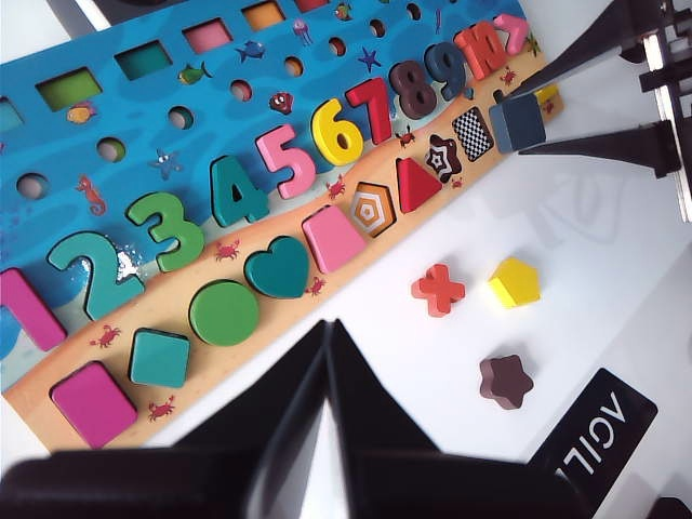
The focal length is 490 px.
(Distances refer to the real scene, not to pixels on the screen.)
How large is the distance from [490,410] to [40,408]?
246 mm

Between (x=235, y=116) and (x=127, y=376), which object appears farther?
(x=235, y=116)

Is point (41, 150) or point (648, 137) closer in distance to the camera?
point (41, 150)

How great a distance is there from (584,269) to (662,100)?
147 millimetres

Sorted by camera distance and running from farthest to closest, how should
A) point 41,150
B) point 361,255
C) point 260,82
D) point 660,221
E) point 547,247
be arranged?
point 660,221 → point 547,247 → point 361,255 → point 260,82 → point 41,150

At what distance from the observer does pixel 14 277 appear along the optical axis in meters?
0.210

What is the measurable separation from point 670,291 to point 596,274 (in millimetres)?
133

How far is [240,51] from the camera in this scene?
0.909ft

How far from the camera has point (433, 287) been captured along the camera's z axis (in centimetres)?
31.5

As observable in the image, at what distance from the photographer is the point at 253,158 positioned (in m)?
0.273

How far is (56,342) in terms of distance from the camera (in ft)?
0.709

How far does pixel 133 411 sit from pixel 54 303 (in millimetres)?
60

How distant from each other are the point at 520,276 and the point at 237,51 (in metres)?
0.233

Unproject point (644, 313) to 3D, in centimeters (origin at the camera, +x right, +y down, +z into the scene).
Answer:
(26.2, 4.8, 44.6)

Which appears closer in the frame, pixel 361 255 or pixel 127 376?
pixel 127 376

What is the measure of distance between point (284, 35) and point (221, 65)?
0.047 meters

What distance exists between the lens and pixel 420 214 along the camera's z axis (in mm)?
334

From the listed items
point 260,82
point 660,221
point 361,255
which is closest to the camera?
point 260,82

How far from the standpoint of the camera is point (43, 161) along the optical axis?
223 mm

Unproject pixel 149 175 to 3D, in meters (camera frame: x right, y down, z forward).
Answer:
(-0.102, -0.042, 0.246)

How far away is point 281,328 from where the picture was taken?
0.903ft

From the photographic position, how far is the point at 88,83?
0.237 m

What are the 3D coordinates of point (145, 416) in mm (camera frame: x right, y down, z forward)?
(-101, 75, 237)
